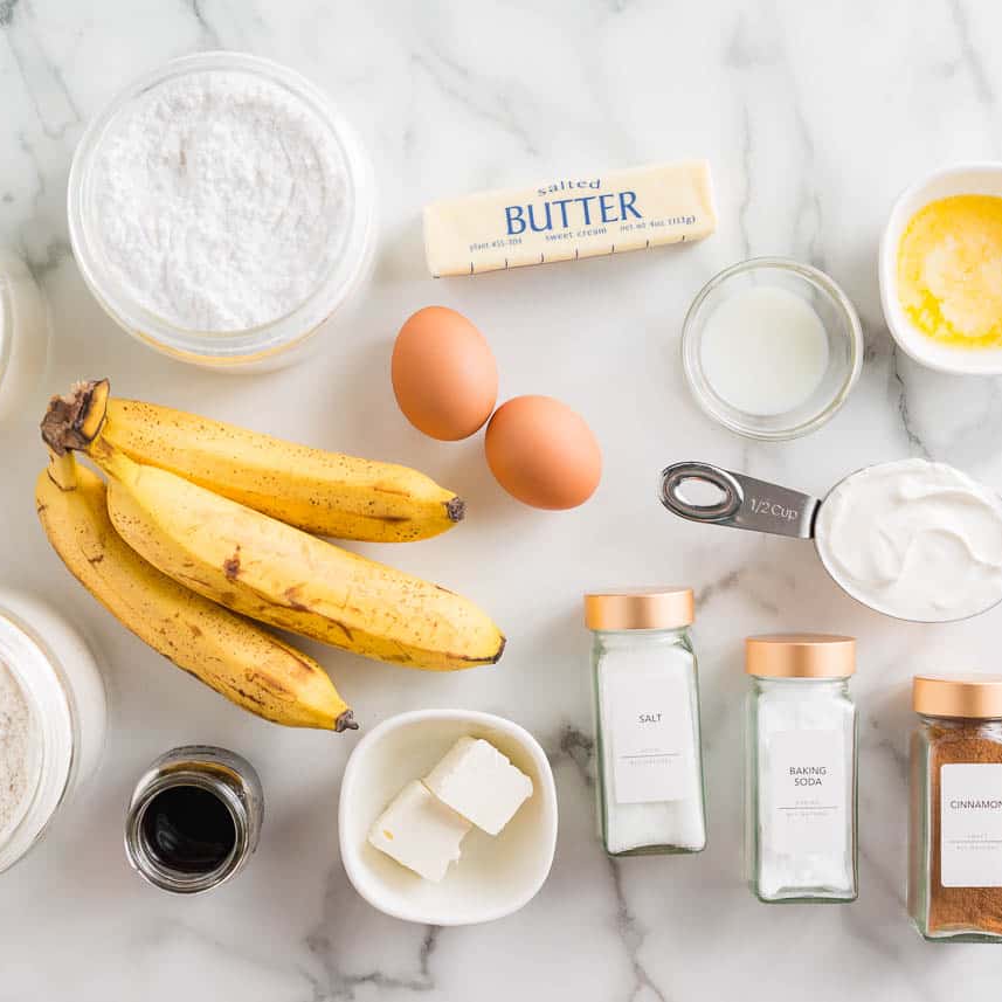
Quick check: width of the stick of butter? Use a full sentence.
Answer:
To grasp the stick of butter, the gripper must open about 33 millimetres.
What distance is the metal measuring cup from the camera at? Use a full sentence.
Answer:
The estimated depth of the metal measuring cup from the camera is 600 millimetres.
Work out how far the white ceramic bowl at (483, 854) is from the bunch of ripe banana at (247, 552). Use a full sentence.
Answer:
The direct distance between the white ceramic bowl at (483, 854) and the bunch of ripe banana at (247, 552) works out to 171 millimetres.
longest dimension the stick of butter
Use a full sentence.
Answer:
The longest visible dimension of the stick of butter is 120 millimetres.
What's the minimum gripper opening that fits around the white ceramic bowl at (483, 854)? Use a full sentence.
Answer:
The physical width of the white ceramic bowl at (483, 854) comes out to 96 millimetres.
